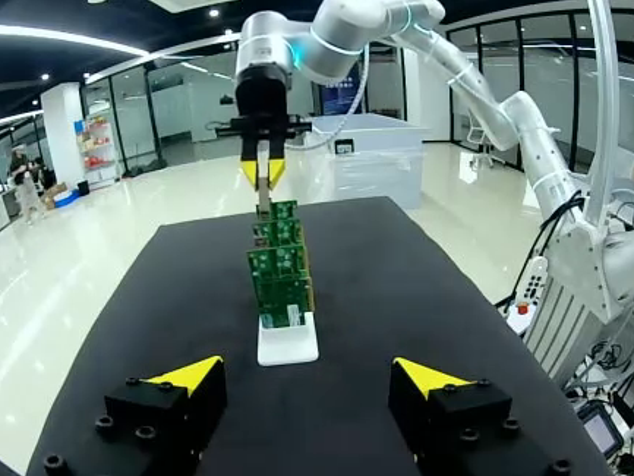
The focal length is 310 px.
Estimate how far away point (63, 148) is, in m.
4.219
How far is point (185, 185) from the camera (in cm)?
427.6
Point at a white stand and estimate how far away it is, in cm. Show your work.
Position in the image: (292, 344)
Edges: (258, 343), (315, 336)
Size in pixels = sqrt((315 - 258)^2 + (343 - 336)^2) = 57 px
True size ≈ 7.9 cm
Distance from the camera = focal length * true size / size in pixels = 310 * 7.9 / 57 = 43.0 cm
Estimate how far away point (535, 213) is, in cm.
269.9
